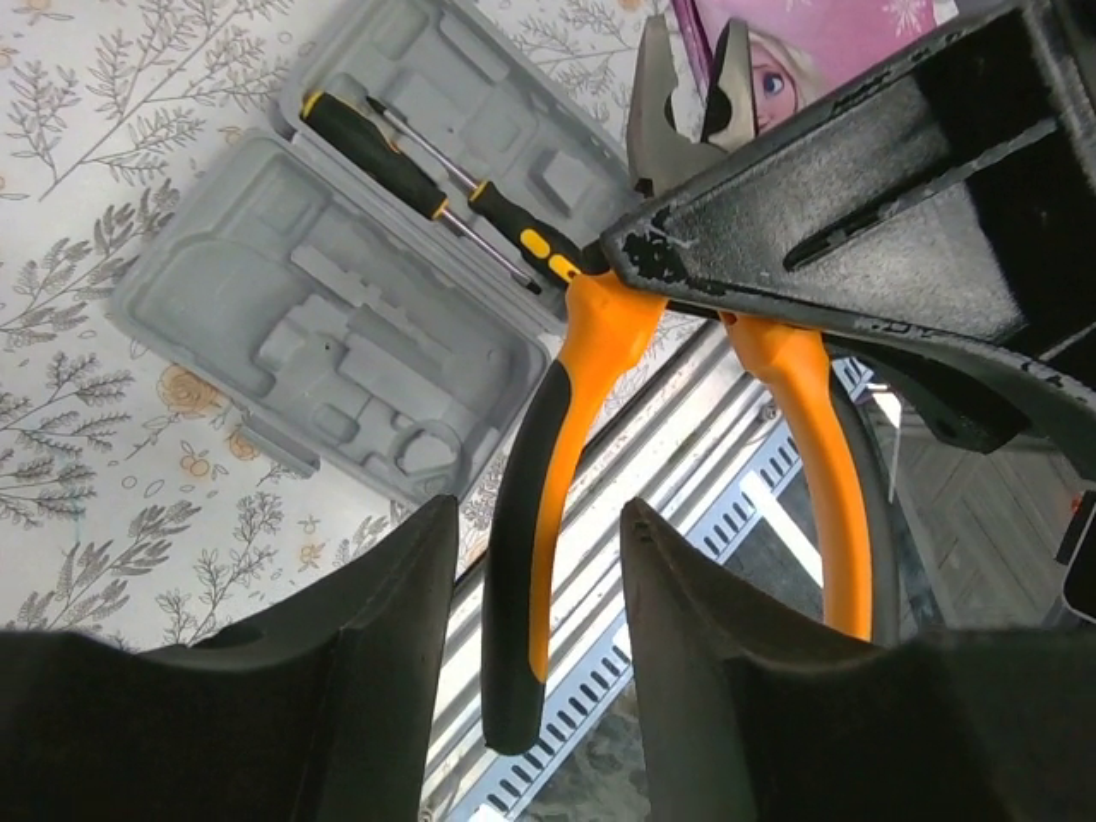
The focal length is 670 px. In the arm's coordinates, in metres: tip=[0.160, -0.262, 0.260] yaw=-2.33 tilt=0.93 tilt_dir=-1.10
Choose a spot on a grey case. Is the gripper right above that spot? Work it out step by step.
Grey case: pixel (374, 346)
Going straight down, the gripper lands at: (534, 503)
Error right in the picture ≈ 0.005 m (measured in the arm's xy plane; from this camera angle, the point appears left of the landing spot)
Error up in the picture ≈ 0.054 m
Picture right, in the arm's axes = (cos(yaw), sin(yaw)) = (cos(-2.33), sin(-2.33)) = (-0.688, -0.725)
Picture up, in the arm's axes = (-sin(yaw), cos(yaw)) = (0.725, -0.688)
Move = error right * picture right + error up * picture up = 0.005 * (-0.688, -0.725) + 0.054 * (0.725, -0.688) = (0.036, -0.041) m
Goal = tip + move = (0.160, -0.262) + (0.036, -0.041) = (0.196, -0.303) m
Length of the move = sqrt(0.036^2 + (-0.041)^2) = 0.055 m
Lined up (within 0.02 m)? 0.055 >= 0.02, so no
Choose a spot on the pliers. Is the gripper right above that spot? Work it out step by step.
Pliers: pixel (613, 317)
Going straight down, the gripper lands at: (534, 503)
Error right in the picture ≈ 0.009 m
Error up in the picture ≈ 0.039 m
Picture right, in the arm's axes = (cos(yaw), sin(yaw)) = (cos(-2.33), sin(-2.33)) = (-0.688, -0.725)
Picture up, in the arm's axes = (-sin(yaw), cos(yaw)) = (0.725, -0.688)
Move = error right * picture right + error up * picture up = 0.009 * (-0.688, -0.725) + 0.039 * (0.725, -0.688) = (0.022, -0.033) m
Goal = tip + move = (0.160, -0.262) + (0.022, -0.033) = (0.182, -0.295) m
Length of the move = sqrt(0.022^2 + (-0.033)^2) = 0.040 m
Lined up (within 0.02 m)? 0.040 >= 0.02, so no
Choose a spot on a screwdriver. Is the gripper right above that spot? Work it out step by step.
Screwdriver: pixel (333, 119)
Going straight down, the gripper lands at: (534, 503)
Error right in the picture ≈ -0.018 m
Error up in the picture ≈ 0.167 m
Picture right, in the arm's axes = (cos(yaw), sin(yaw)) = (cos(-2.33), sin(-2.33)) = (-0.688, -0.725)
Picture up, in the arm's axes = (-sin(yaw), cos(yaw)) = (0.725, -0.688)
Move = error right * picture right + error up * picture up = -0.018 * (-0.688, -0.725) + 0.167 * (0.725, -0.688) = (0.133, -0.102) m
Goal = tip + move = (0.160, -0.262) + (0.133, -0.102) = (0.293, -0.364) m
Length of the move = sqrt(0.133^2 + (-0.102)^2) = 0.168 m
Lined up (within 0.02 m)? 0.168 >= 0.02, so no
